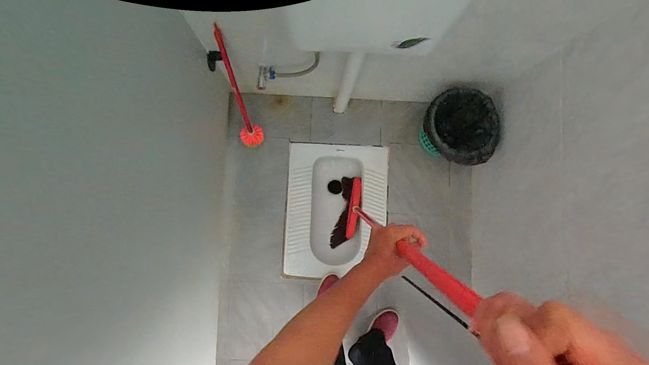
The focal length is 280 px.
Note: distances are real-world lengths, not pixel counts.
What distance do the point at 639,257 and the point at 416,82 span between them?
2.808ft

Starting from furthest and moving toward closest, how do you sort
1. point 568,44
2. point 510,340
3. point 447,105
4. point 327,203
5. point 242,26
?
point 327,203, point 447,105, point 242,26, point 568,44, point 510,340

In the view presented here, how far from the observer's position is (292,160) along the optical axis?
125.0cm

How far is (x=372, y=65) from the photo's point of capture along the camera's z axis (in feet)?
3.77

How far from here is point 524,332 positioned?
0.15 metres

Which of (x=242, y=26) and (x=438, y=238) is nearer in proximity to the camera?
(x=242, y=26)

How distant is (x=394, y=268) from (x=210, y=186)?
2.830 feet

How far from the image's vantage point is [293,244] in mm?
1224

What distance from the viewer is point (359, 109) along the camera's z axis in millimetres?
1238

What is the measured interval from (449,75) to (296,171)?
2.401 feet

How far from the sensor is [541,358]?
0.14m

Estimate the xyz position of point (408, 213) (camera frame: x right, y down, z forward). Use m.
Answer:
(0.374, 0.136, 1.233)

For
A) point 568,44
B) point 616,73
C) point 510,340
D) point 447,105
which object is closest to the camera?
point 510,340

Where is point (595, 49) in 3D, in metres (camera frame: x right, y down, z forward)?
(0.685, -0.336, 0.702)

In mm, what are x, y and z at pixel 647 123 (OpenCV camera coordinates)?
(682, -124, 586)

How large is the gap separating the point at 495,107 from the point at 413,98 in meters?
0.31

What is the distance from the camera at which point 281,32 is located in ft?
3.19

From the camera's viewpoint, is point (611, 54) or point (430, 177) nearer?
point (611, 54)

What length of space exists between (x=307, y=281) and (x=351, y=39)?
100.7 cm

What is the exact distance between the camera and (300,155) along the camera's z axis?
4.130ft

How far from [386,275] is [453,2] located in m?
0.96

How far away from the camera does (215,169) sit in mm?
1106

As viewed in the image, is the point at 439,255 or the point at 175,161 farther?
the point at 439,255
